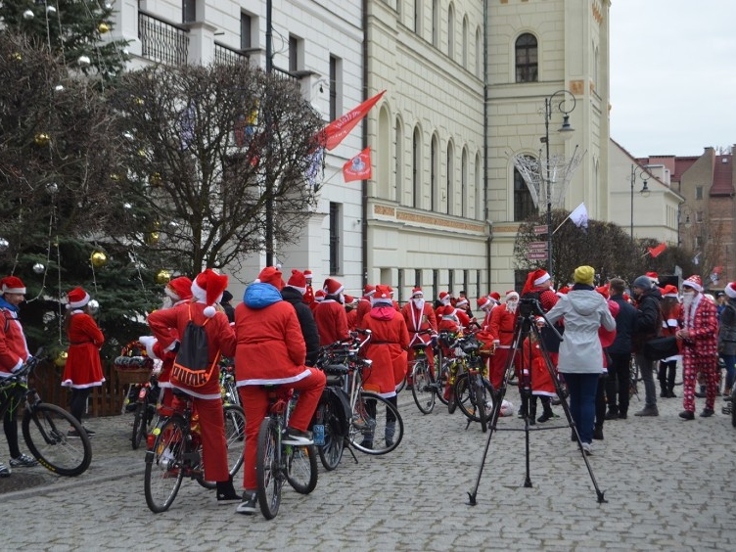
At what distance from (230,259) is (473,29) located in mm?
34617

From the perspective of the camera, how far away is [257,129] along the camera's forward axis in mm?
15086

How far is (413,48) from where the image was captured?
126ft

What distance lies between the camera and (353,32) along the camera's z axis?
32.3m

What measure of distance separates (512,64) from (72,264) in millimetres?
37510

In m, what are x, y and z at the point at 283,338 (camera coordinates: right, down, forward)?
(-0.67, 0.49, 8.61)

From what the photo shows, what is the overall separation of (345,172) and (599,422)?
14591 millimetres

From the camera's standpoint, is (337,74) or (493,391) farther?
(337,74)

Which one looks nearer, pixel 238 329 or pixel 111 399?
pixel 238 329

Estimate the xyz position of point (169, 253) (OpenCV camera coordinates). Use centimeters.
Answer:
(-300, -33, 1656)

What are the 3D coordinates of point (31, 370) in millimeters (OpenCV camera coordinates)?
(-3232, 908, 10478)

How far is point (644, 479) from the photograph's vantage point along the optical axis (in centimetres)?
996

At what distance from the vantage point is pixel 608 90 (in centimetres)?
5813

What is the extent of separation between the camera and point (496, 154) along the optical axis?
163ft

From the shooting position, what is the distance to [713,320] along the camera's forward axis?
49.3 ft

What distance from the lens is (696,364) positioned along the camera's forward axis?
15094mm

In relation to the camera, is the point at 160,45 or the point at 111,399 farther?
the point at 160,45

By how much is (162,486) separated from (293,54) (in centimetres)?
2138

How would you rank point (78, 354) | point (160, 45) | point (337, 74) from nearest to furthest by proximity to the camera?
point (78, 354) → point (160, 45) → point (337, 74)

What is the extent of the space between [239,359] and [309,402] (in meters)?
0.74

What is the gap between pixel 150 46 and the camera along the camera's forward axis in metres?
20.7

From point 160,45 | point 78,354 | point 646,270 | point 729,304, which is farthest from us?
point 646,270

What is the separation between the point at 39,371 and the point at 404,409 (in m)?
5.36
